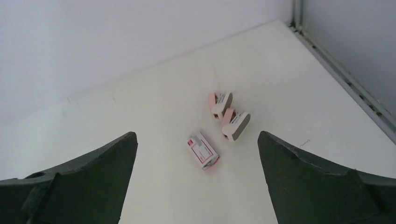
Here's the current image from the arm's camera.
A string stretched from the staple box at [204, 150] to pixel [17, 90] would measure 635 millimeters.
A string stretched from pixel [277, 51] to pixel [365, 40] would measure 173 millimeters.
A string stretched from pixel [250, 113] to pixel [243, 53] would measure 197 millimeters.
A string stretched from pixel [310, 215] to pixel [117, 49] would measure 605 millimeters.
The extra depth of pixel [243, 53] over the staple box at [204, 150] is 154 millimeters.
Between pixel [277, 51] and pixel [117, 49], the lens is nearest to pixel [277, 51].
